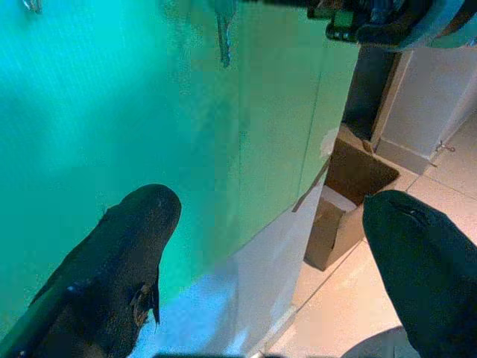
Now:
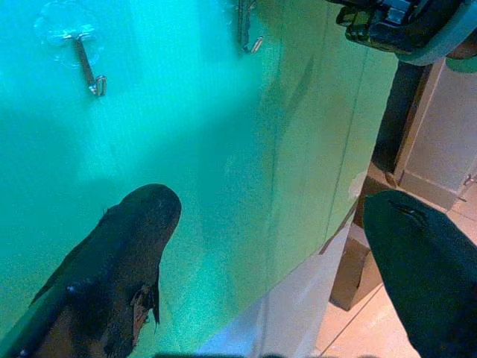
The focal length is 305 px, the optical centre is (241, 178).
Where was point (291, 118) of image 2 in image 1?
[257, 67]
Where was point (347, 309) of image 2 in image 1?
[323, 269]
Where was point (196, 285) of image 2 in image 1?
hidden
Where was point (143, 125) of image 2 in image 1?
[92, 60]
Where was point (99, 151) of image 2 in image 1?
[44, 85]
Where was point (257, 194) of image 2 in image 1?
[224, 145]
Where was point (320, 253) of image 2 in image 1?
[293, 210]
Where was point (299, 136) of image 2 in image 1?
[266, 87]
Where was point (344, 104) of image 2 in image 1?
[313, 56]
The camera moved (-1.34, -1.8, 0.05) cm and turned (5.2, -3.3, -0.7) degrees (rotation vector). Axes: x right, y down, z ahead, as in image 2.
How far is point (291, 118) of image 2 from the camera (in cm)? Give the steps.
In image 1: (257, 67)
Lens distortion: small
Corrected for the turn = (257, 67) rotated by (-5.2, 3.3, 0.7) degrees = (275, 97)
Parallax in y = 97 - 118 = -21 px
Pixels from centre = 97 - 178 = -81 px
Depth = (focal length · move down - pixels from centre · move ahead) / parallax = (305 · (-1.8) - (-81) · 0.05) / (-21) = (-549 - (-4.05)) / (-21) = -544.95 / (-21) = 26.0 cm
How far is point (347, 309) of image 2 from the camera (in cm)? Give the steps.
In image 1: (323, 269)
Lens distortion: small
Corrected for the turn = (323, 269) rotated by (-5.2, 3.3, 0.7) degrees = (344, 303)
Parallax in y = 303 - 309 = -6 px, too small to triangulate
Depth by eye ≈ 90.1 cm
